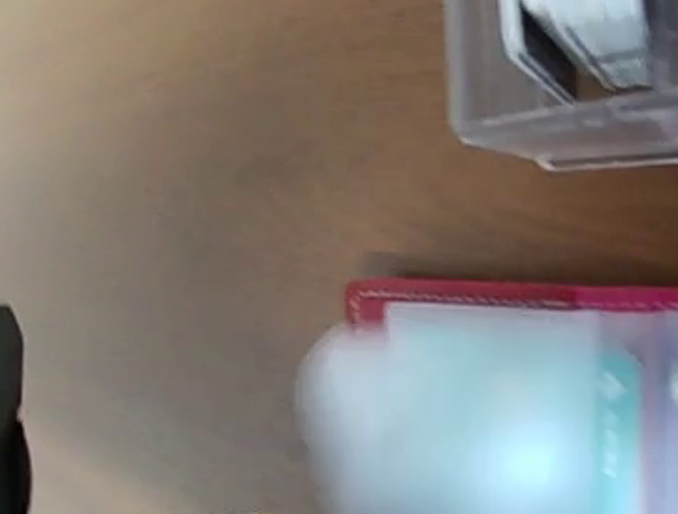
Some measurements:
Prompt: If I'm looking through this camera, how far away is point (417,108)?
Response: 17.0 centimetres

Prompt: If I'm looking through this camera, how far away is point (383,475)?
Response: 18.7 centimetres

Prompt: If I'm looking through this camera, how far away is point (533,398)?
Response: 15.1 centimetres

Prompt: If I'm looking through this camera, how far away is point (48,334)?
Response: 34.9 centimetres

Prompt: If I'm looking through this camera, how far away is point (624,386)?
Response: 13.6 centimetres

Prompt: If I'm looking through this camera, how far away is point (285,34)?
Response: 20.1 centimetres

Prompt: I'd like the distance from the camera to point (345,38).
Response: 18.5 centimetres

